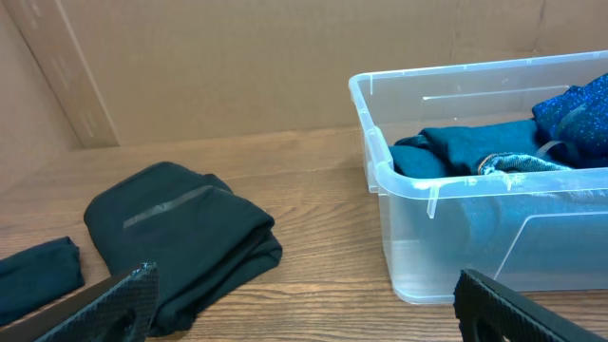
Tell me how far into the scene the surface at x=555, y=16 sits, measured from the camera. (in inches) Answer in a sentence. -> It's roughly 20.4 inches from the lens.
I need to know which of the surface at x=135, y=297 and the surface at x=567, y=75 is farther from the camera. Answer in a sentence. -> The surface at x=567, y=75 is farther.
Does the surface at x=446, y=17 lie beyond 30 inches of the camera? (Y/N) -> N
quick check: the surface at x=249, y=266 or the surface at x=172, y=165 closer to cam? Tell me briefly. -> Looks like the surface at x=249, y=266.
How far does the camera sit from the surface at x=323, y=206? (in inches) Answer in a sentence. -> It's 15.6 inches away.
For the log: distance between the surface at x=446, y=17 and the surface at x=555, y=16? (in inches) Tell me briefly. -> Around 7.2 inches, point to point.
